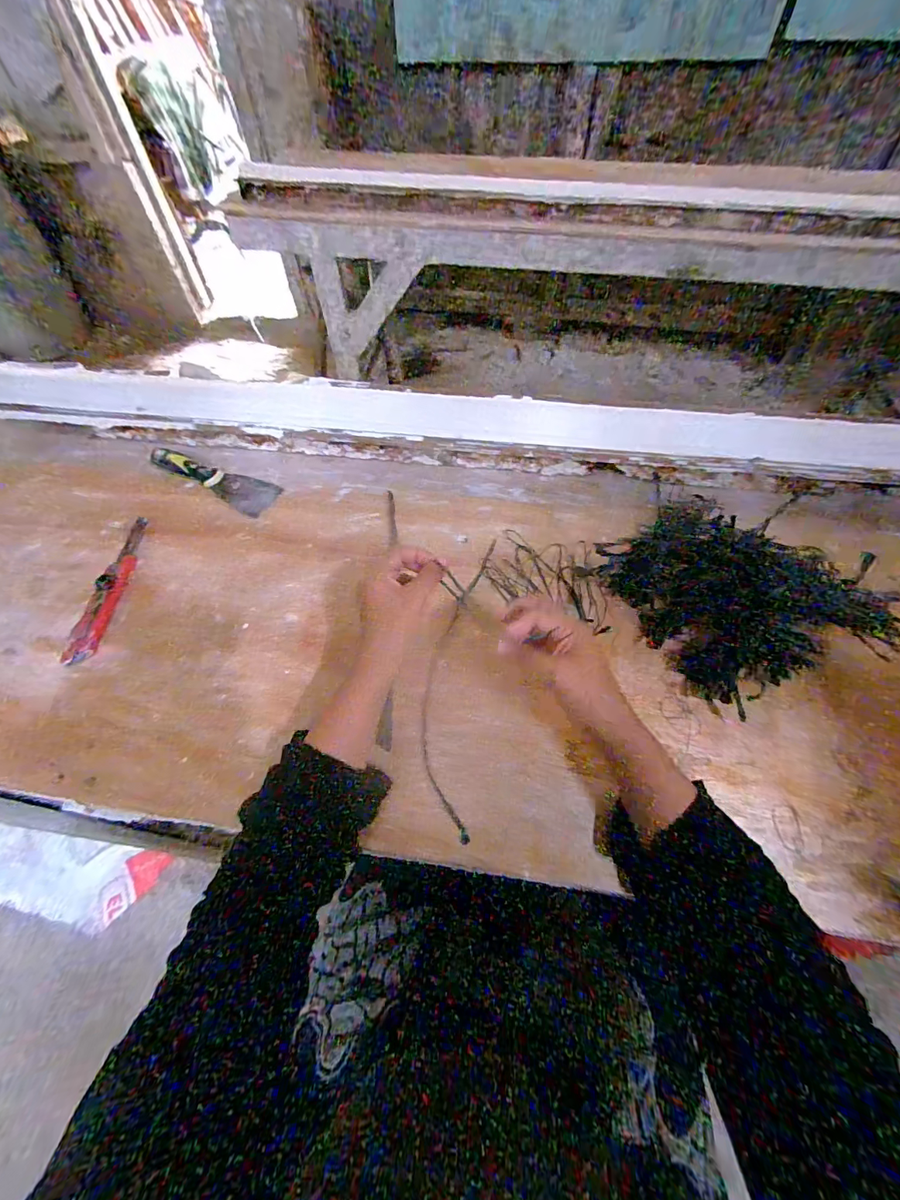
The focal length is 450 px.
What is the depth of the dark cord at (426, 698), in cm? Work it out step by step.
Edges: (492, 539), (463, 846)
Actual span across the line of sight ≈ 31.2 cm
Span in pixels = sqrt((492 - 463)^2 + (846 - 539)^2) = 308 px
Distance from the camera = focal length * actual span / span in pixels = 450 * 31.2 / 308 = 45.6 cm
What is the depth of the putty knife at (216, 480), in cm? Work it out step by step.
Edges: (149, 461), (276, 501)
Actual span across the line of sight ≈ 17.6 cm
Span in pixels = sqrt((276 - 149)^2 + (501 - 461)^2) = 133 px
Distance from the camera = focal length * actual span / span in pixels = 450 * 17.6 / 133 = 59.5 cm
